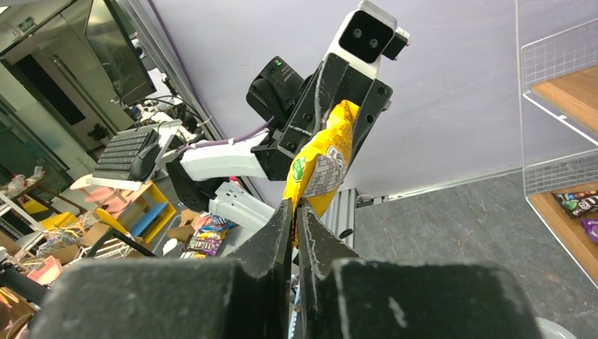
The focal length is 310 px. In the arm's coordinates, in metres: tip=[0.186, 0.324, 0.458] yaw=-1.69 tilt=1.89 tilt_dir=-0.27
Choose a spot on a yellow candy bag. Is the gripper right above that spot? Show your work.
Yellow candy bag: at (328, 167)
Going straight down, the gripper lands: below the picture
Gap right in the picture ~ 0.023 m
Gap up in the picture ~ 0.000 m
Picture right, in the arm's axes = (cos(yaw), sin(yaw)) = (cos(-1.69), sin(-1.69)) = (-0.119, -0.993)
Picture up, in the arm's axes = (-sin(yaw), cos(yaw)) = (0.993, -0.119)
Move = gap right * picture right + gap up * picture up = 0.023 * (-0.119, -0.993) + 0.000 * (0.993, -0.119) = (-0.003, -0.023) m
Target = tip + move = (0.186, 0.324) + (-0.003, -0.023) = (0.183, 0.301) m
Distance to move = sqrt((-0.003)**2 + (-0.023)**2) = 0.023 m
Lined up (within 0.02 m)? 0.023 >= 0.02, so no
